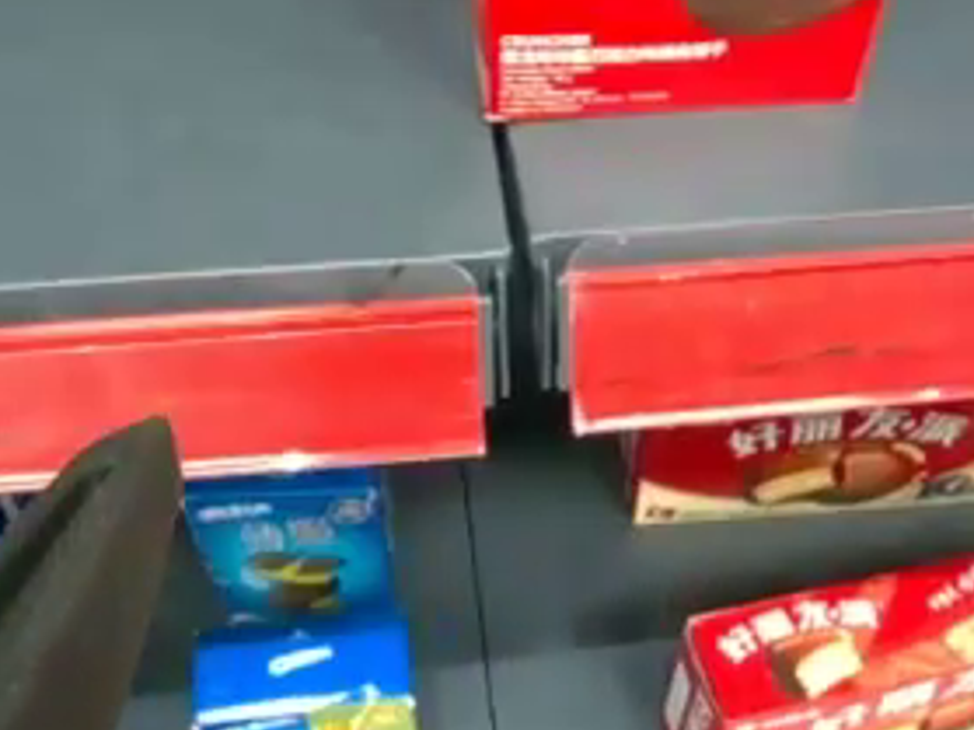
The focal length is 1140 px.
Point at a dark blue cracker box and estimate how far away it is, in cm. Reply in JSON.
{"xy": [305, 700], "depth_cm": 53.0}
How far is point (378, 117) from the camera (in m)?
0.295
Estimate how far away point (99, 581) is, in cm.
10.0
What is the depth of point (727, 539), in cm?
74.2
